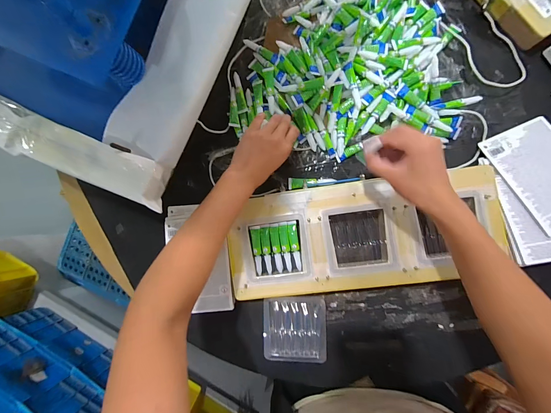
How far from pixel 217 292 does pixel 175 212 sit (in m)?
0.169

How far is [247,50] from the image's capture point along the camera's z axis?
0.506 metres

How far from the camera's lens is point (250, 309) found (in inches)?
19.61

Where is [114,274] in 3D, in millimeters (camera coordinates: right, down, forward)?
(-310, 131, 510)

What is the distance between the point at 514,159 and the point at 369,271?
290 millimetres

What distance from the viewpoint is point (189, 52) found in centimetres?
34.9

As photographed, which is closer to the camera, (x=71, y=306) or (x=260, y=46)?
(x=260, y=46)

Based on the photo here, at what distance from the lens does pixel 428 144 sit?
32.8 cm

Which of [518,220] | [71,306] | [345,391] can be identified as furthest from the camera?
[71,306]

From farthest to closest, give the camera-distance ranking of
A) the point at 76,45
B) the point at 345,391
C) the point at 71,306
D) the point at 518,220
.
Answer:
the point at 71,306
the point at 345,391
the point at 518,220
the point at 76,45

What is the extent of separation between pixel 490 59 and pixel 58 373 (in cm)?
104.1

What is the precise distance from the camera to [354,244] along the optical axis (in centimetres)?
45.3

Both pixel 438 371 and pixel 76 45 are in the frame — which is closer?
pixel 76 45

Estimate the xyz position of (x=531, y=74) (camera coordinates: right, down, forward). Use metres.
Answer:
(0.420, -0.218, 0.469)

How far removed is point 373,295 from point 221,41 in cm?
45.9

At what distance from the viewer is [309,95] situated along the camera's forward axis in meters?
0.476

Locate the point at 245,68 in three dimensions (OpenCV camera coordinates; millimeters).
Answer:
(-58, -258, 505)

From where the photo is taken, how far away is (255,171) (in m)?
0.406

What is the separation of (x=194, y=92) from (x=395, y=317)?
47.2 centimetres

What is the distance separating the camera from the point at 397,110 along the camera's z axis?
0.459 meters

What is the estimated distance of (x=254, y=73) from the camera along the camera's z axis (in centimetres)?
49.8

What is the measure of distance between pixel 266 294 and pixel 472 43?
0.547 meters

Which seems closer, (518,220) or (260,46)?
(518,220)
